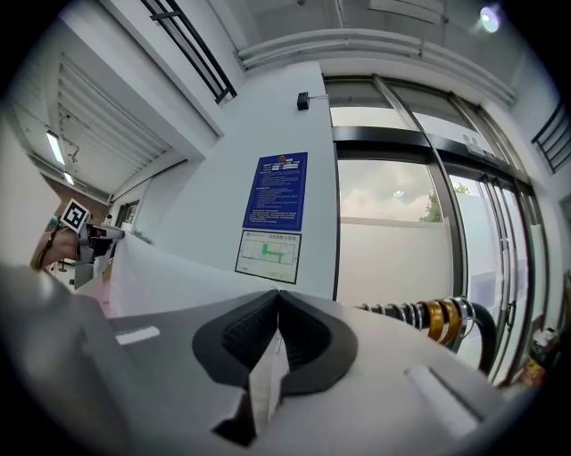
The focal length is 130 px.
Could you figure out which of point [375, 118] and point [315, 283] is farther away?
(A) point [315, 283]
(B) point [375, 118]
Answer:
(B) point [375, 118]
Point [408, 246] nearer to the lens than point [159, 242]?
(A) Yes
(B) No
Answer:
(A) Yes
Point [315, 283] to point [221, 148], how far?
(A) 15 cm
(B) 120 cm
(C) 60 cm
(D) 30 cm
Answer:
(B) 120 cm
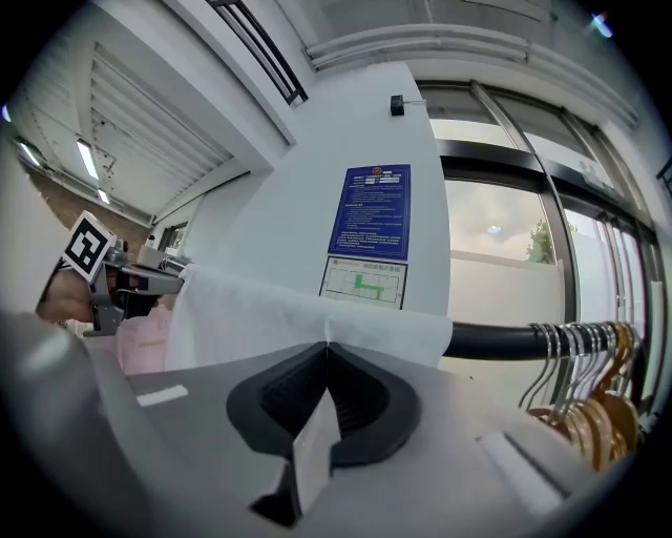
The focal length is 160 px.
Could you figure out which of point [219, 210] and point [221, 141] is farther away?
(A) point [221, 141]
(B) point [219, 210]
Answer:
(B) point [219, 210]
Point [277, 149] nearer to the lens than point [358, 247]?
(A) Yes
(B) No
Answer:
(B) No
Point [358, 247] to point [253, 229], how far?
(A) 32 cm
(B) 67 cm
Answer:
(B) 67 cm
